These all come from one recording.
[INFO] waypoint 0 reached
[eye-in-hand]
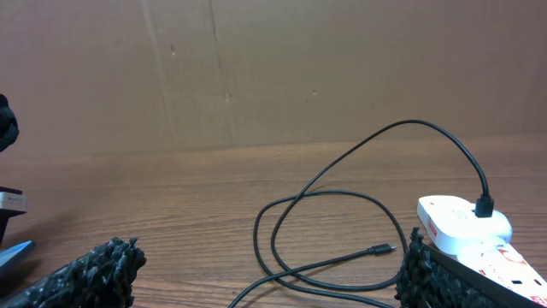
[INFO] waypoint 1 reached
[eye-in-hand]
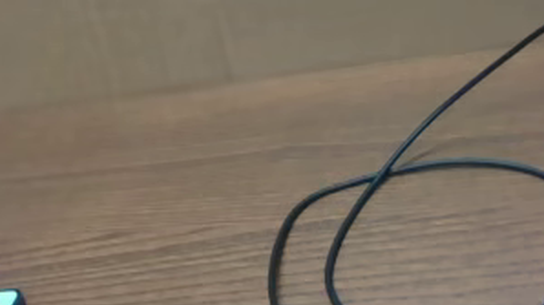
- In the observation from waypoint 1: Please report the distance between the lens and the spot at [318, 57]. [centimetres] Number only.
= 63.4
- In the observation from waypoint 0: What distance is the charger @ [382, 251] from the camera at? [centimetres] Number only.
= 32.4
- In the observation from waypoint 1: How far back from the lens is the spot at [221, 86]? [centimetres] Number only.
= 65.2
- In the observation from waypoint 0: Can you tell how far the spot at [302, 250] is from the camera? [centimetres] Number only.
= 34.3
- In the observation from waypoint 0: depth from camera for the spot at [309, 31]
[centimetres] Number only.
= 54.1
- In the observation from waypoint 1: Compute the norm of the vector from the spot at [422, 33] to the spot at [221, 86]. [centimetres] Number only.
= 22.1
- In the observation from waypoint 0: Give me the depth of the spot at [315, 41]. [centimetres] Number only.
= 54.8
